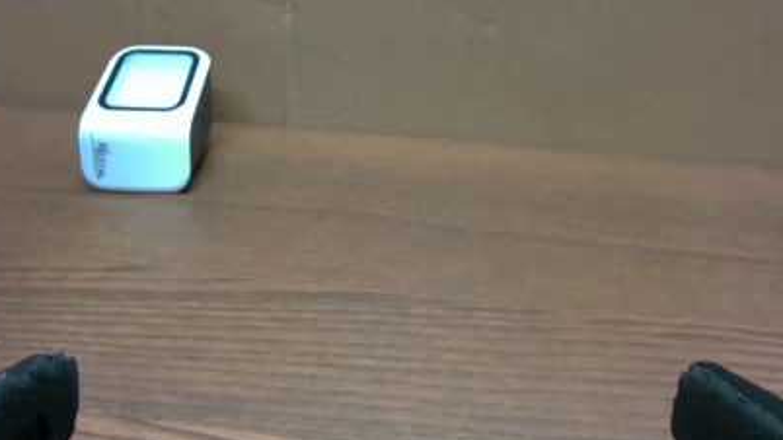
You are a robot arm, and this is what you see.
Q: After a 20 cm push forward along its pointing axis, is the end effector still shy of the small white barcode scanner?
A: Yes.
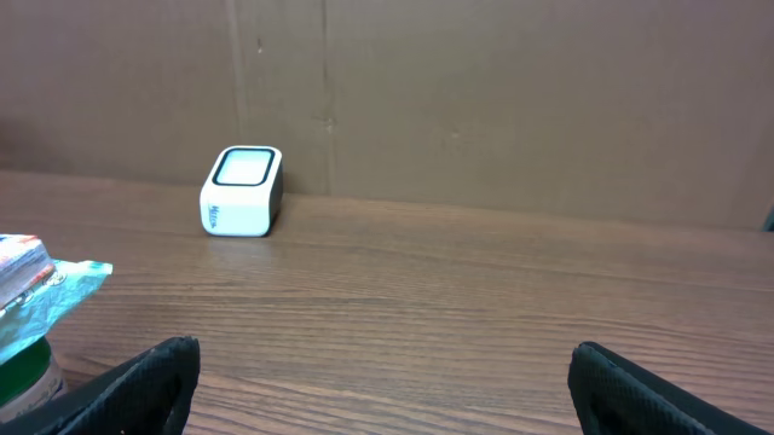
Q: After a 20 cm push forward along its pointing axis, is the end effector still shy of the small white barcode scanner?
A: Yes.
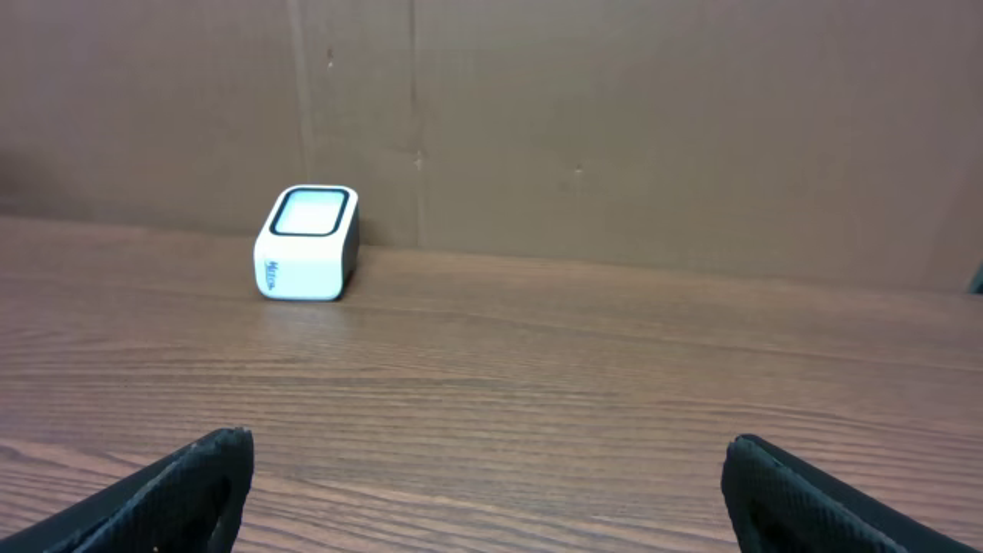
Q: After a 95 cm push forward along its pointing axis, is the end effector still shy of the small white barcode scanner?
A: No.
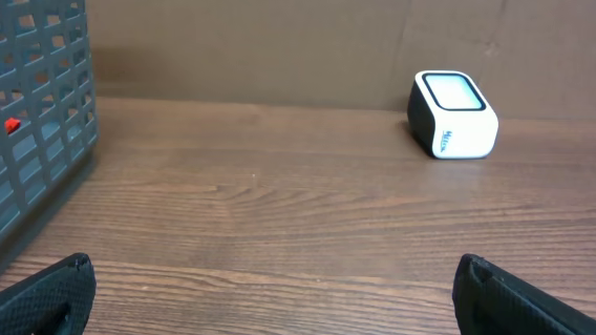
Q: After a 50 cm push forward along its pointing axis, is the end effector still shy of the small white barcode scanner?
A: No.
